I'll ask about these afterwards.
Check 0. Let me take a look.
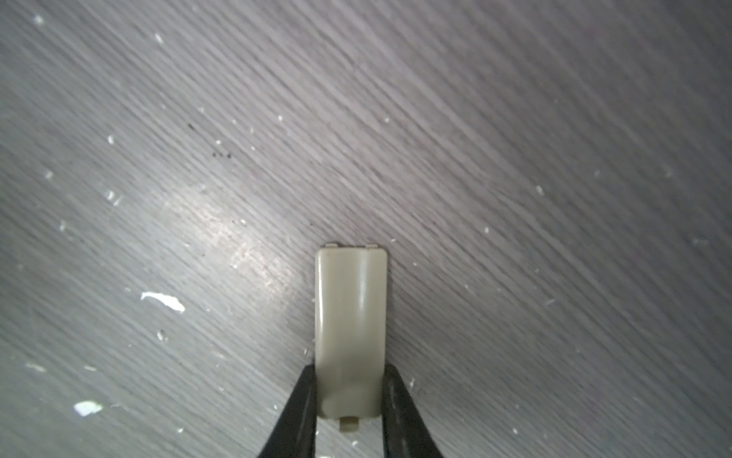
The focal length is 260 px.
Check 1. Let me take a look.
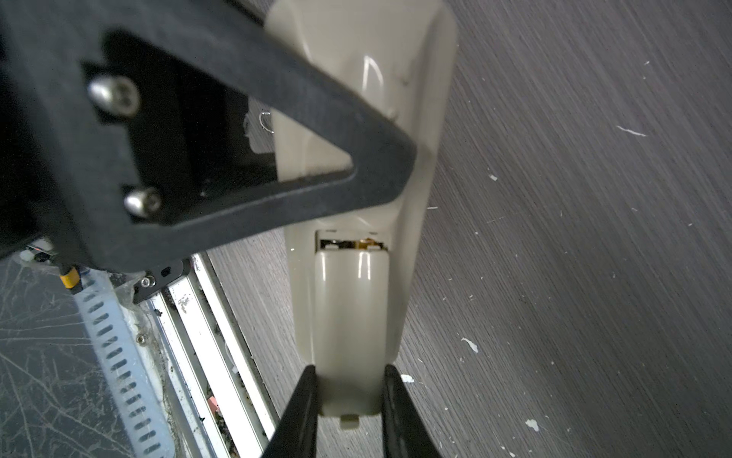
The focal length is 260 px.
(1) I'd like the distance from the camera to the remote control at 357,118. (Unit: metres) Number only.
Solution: 0.057
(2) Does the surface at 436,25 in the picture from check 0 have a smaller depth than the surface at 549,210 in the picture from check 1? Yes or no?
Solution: Yes.
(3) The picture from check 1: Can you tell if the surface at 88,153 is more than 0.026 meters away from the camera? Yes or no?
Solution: Yes.
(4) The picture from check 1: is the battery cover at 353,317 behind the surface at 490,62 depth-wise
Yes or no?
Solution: No.
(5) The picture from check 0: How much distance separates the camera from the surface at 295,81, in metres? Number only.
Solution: 0.077
